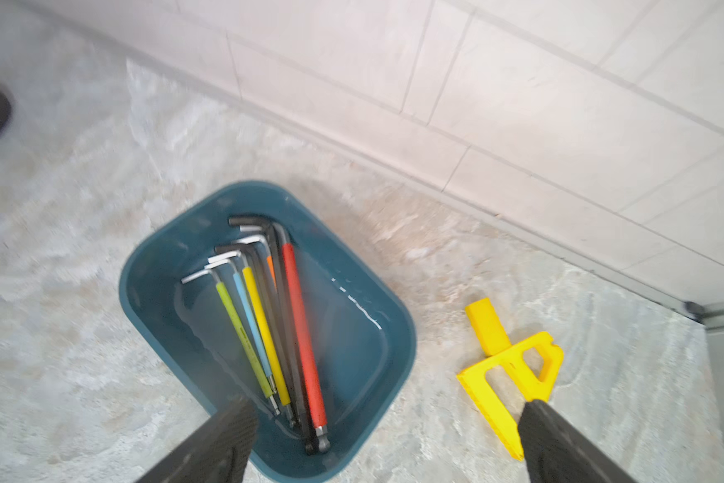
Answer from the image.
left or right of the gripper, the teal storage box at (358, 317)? left
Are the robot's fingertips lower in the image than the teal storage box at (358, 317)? yes
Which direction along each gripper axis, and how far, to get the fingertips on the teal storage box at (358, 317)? left: 0.036m / down: 0.117m / forward: 0.182m
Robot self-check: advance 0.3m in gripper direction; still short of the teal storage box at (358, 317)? no
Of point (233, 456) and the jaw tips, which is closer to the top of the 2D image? the jaw tips
